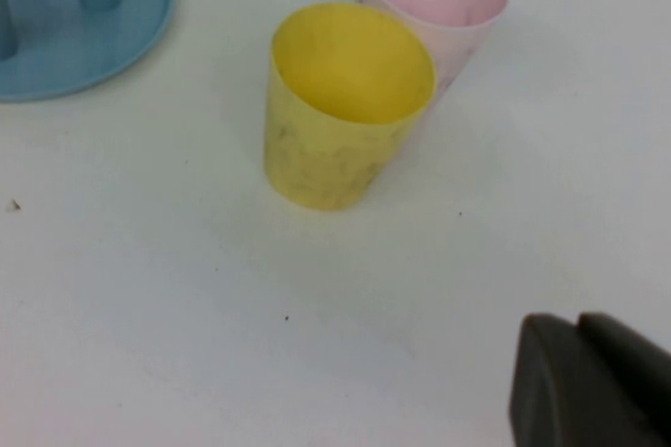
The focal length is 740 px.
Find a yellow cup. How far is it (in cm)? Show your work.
Pixel: (350, 85)
Opposite edges: (342, 207), (358, 5)
Size in the image = √((358 - 342)² + (207 - 5)²) = 203 px
Actual size ≈ 10.0 cm
Distance = focal length · actual size / size in the image = 740 · 10.0 / 203 = 36.5 cm
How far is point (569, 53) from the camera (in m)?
0.50
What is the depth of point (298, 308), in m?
0.35
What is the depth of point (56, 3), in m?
0.44
